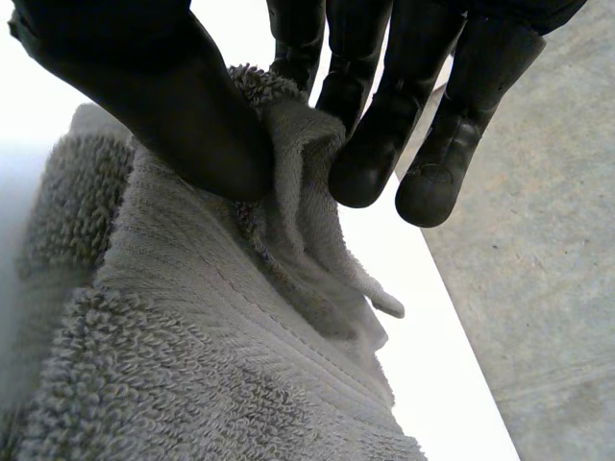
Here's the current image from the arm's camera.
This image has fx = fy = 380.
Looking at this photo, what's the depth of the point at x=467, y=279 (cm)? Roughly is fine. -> 62 centimeters.
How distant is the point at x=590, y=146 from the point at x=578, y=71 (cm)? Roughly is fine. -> 15 centimeters.
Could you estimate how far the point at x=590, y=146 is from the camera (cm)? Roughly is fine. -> 58 centimeters.
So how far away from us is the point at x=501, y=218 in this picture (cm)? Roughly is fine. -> 63 centimeters.
